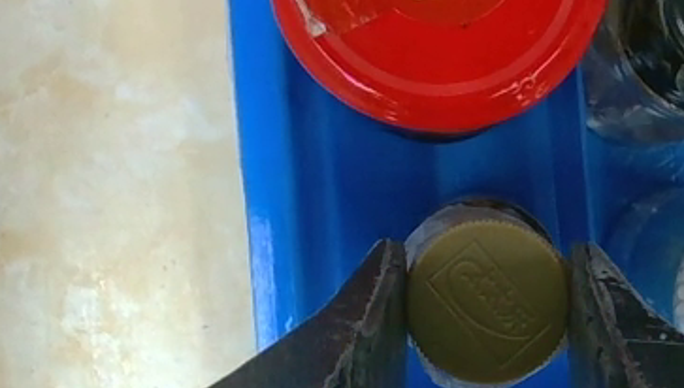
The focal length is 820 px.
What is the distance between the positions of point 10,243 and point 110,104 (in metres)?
0.059

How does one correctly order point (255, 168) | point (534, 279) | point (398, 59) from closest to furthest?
point (534, 279) → point (398, 59) → point (255, 168)

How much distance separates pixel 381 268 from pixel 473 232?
0.67 inches

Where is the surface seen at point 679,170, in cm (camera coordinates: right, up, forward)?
(12.2, 0.8, 28.0)

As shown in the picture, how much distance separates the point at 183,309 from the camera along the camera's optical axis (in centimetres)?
30.2

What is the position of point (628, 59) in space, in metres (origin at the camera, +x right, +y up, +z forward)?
(0.071, 0.033, 0.193)

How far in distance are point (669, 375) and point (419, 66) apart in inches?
3.27

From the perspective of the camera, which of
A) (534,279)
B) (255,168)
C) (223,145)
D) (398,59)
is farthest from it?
(223,145)

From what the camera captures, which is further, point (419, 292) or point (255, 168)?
point (255, 168)

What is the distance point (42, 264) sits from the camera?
30.6 centimetres

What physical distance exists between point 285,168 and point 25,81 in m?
0.136

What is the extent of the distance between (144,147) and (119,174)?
0.041ft

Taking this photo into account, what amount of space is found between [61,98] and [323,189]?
0.097 m

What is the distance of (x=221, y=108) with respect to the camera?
0.299 m

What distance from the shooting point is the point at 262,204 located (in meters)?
0.213

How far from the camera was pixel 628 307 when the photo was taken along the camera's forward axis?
0.104 metres

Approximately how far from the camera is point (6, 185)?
0.307 meters

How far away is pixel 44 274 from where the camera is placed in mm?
306

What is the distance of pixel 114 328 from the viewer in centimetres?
30.5

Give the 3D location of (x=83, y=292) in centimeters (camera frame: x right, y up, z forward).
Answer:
(-8.8, -3.4, 30.5)

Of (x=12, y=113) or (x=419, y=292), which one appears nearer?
(x=419, y=292)

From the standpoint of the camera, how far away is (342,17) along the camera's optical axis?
15.2 cm
